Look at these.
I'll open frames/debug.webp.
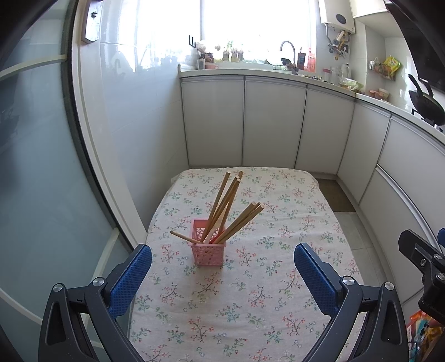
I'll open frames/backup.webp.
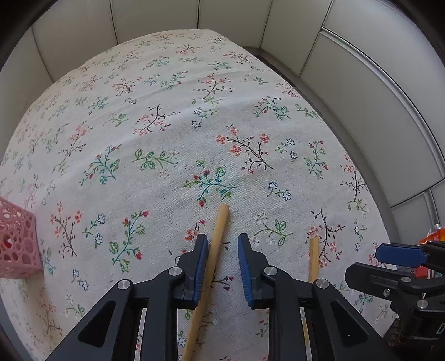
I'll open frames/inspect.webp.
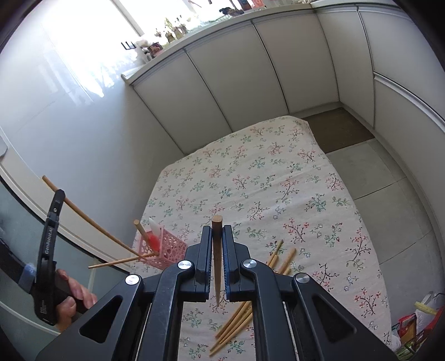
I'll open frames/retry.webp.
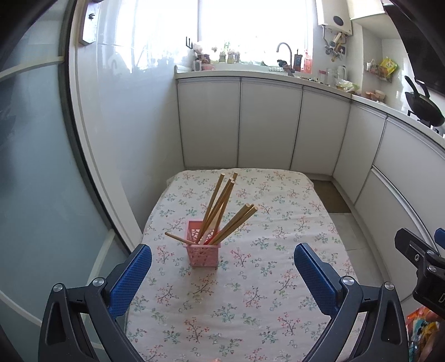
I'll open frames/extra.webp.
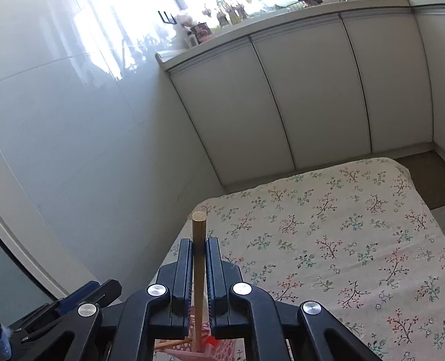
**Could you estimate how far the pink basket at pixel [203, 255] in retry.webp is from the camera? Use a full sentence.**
The pink basket at pixel [203, 255] in retry.webp lies at roughly 36.2 cm from the camera.

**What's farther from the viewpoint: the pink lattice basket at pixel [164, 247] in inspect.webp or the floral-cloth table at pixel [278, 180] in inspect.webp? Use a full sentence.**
Of the pair the pink lattice basket at pixel [164, 247] in inspect.webp and the floral-cloth table at pixel [278, 180] in inspect.webp, the one farther out is the floral-cloth table.

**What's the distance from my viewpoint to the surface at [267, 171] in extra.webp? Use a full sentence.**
The z-distance from the camera to the surface at [267, 171] in extra.webp is 110.1 cm.

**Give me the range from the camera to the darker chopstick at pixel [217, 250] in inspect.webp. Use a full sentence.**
The camera is separated from the darker chopstick at pixel [217, 250] in inspect.webp by 12.2 cm.

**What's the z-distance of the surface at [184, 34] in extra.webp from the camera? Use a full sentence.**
The surface at [184, 34] in extra.webp sits 121.2 cm from the camera.

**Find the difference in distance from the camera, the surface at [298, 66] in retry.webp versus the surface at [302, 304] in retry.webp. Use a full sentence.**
The surface at [298, 66] in retry.webp is more remote from the camera than the surface at [302, 304] in retry.webp by 83.9 cm.

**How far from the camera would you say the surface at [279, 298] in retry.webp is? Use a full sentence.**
The distance from the camera to the surface at [279, 298] in retry.webp is 33.2 cm.

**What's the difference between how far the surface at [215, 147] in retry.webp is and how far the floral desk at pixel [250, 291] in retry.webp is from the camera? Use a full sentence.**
The depth offset of the surface at [215, 147] in retry.webp relative to the floral desk at pixel [250, 291] in retry.webp is 81.7 cm.

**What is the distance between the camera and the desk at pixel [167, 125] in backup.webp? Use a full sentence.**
Seen from the camera, the desk at pixel [167, 125] in backup.webp lies at a depth of 16.1 cm.

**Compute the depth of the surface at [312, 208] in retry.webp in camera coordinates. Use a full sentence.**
From where the picture was taken, the surface at [312, 208] in retry.webp is about 56.9 cm away.

